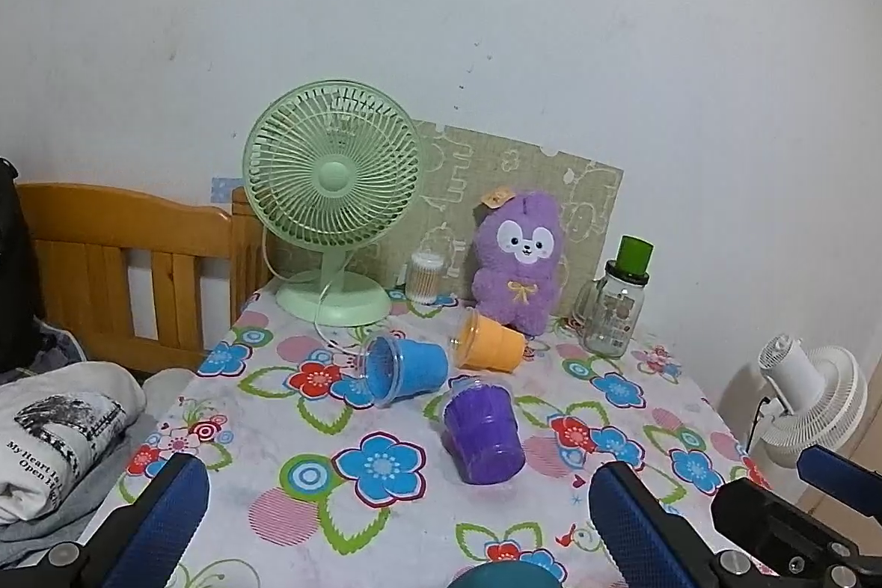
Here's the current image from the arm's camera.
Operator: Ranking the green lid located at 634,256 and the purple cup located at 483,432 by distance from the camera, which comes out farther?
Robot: the green lid
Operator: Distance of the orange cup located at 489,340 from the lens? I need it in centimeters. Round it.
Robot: 56 centimeters
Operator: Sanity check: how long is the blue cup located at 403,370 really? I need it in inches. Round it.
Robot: 4 inches
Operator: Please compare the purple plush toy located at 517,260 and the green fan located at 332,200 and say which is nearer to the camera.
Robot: the green fan
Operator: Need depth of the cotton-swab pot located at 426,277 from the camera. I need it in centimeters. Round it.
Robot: 74 centimeters
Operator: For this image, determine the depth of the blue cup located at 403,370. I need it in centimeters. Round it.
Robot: 47 centimeters
